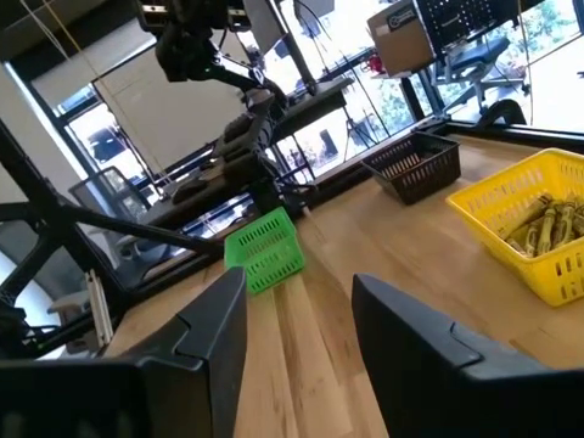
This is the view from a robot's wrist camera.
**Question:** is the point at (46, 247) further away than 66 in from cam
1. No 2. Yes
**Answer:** 1. No

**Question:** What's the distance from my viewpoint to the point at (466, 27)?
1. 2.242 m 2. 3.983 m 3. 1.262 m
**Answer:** 1. 2.242 m

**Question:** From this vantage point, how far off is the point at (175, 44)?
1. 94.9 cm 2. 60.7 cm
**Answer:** 2. 60.7 cm

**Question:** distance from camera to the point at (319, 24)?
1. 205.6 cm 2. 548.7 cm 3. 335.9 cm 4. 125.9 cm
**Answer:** 3. 335.9 cm

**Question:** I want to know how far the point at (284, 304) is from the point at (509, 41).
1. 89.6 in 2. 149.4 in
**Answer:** 2. 149.4 in

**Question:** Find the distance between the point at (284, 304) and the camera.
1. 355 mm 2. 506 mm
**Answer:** 2. 506 mm

